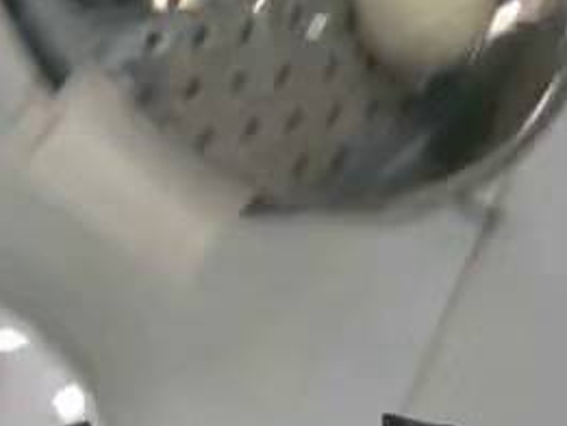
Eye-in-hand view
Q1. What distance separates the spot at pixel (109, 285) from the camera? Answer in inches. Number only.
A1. 18

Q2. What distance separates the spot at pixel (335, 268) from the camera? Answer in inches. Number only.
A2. 21

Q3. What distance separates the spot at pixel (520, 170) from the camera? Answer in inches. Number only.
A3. 24

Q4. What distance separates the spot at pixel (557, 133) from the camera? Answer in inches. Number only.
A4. 25

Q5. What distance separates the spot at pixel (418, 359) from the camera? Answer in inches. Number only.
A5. 22

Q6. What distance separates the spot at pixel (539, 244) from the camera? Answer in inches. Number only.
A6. 25

